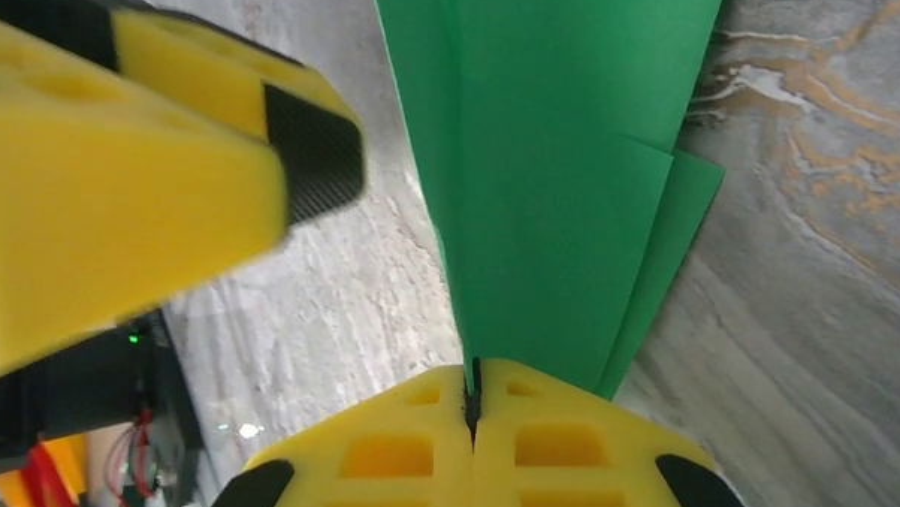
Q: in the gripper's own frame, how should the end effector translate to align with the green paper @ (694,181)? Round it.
3 cm to the right; 3 cm up
